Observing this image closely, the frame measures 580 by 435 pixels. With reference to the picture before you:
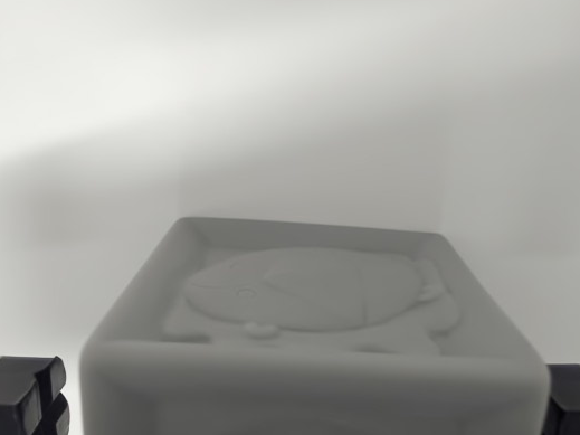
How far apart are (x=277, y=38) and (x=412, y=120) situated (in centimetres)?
2.9

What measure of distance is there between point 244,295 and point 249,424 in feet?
0.071

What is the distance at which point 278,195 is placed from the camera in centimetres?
11.1

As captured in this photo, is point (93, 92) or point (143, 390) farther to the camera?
point (93, 92)

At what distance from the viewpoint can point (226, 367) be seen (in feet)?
0.224

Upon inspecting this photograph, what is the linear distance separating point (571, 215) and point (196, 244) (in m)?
0.074

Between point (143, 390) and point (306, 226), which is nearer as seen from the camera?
point (143, 390)

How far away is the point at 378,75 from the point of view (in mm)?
105

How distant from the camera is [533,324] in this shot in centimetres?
11.8

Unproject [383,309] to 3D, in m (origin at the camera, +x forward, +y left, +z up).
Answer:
(0.086, -0.014, -0.014)

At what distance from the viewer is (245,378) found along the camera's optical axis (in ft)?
0.224

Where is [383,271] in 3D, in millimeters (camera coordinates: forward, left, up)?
(97, -16, -9)

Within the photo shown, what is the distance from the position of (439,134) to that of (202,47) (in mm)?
47

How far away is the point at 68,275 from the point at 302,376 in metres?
0.068

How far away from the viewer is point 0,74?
0.106 metres

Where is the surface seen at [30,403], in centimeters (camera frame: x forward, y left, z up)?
(9.3, 4.2, -3.0)

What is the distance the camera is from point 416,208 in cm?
11.2

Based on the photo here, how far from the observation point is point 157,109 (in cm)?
10.7

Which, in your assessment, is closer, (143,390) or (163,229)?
(143,390)

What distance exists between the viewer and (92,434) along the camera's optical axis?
7.1cm

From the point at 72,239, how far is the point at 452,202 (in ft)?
0.250
